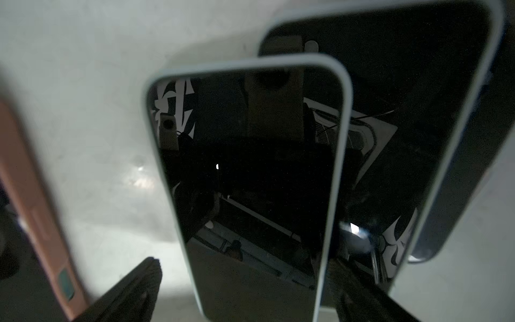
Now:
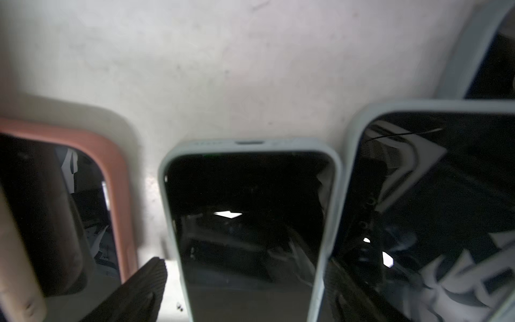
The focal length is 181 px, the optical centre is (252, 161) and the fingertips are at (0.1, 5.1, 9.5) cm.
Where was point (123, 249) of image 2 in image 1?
[30, 214]
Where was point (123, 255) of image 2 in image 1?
[32, 223]
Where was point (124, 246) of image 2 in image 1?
[29, 209]
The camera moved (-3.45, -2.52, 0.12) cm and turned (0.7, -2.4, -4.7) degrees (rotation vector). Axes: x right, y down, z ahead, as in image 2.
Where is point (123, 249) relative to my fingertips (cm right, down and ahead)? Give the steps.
Match in image 1: (30, 214)
Lens distortion: small
Without the rotation = (30, 214) rotated by (-0.7, 2.4, 4.7) degrees = (44, 197)
Shift in x = 44 − 123 = -79 px
Pixels from centre = 44 − 252 = -208 px
Depth = (focal length × move right − pixels from centre × move ahead) / shift = (181 × (-3.45) − (-208) × 0.12) / (-79) = (-624.45 − (-24.96)) / (-79) = -599.49 / (-79) = 7.6 cm
Right of the camera ≈ -5.4 cm
Down from the camera ≈ 3.5 cm
From the fingertips = (right, down, depth) − fingertips = (-5.4, 3.5, 7.6) − (0.1, 5.1, 9.5) = (-5.5, -1.6, -1.9) cm
Between the fingers? no
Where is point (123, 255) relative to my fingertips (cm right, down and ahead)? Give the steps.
Match in image 1: (32, 223)
Lens distortion: small
Without the rotation = (32, 223) rotated by (-0.7, 2.4, 4.7) degrees = (45, 205)
Shift in x = 45 − 123 = -78 px
Pixels from centre = 45 − 252 = -207 px
Depth = (focal length × move right − pixels from centre × move ahead) / shift = (181 × (-3.45) − (-207) × 0.12) / (-78) = (-624.45 − (-24.84)) / (-78) = -599.61 / (-78) = 7.7 cm
Right of the camera ≈ -5.5 cm
Down from the camera ≈ 3.7 cm
From the fingertips = (right, down, depth) − fingertips = (-5.5, 3.7, 7.7) − (0.1, 5.1, 9.5) = (-5.6, -1.4, -1.8) cm
Between the fingers? no
